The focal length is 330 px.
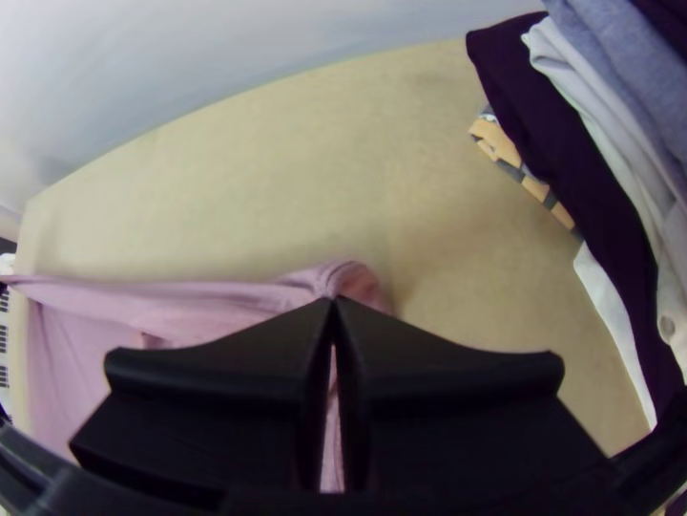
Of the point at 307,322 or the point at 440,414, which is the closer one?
the point at 440,414

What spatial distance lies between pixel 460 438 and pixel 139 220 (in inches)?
13.03

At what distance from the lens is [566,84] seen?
99 mm

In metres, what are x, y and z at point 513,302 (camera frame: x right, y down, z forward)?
(0.090, 0.026, 0.157)

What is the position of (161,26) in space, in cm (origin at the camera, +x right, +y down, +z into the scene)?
(-20.0, -24.6, 24.9)

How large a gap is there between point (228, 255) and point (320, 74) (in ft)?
0.53

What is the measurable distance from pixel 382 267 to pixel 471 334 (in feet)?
0.21

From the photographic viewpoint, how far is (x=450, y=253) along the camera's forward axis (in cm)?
17.5

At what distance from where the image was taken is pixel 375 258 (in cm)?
19.0

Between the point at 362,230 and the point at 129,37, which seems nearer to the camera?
the point at 362,230

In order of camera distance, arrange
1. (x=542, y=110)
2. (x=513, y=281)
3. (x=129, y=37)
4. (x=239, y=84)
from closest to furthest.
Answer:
(x=542, y=110)
(x=513, y=281)
(x=129, y=37)
(x=239, y=84)

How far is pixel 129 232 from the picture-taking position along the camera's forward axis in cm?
28.3

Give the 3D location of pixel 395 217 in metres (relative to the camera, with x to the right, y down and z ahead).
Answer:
(0.031, -0.024, 0.190)

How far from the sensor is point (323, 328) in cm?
7.7

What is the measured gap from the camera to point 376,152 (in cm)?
20.3

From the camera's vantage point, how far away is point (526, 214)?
0.16m

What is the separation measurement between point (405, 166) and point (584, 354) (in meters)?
0.15

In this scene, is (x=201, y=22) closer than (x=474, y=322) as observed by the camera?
No

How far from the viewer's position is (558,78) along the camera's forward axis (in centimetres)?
10.1

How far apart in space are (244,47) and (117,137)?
0.31m

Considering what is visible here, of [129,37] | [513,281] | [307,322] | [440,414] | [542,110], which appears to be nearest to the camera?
[440,414]

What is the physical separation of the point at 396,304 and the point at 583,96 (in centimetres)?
14.1

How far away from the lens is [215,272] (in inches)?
9.02
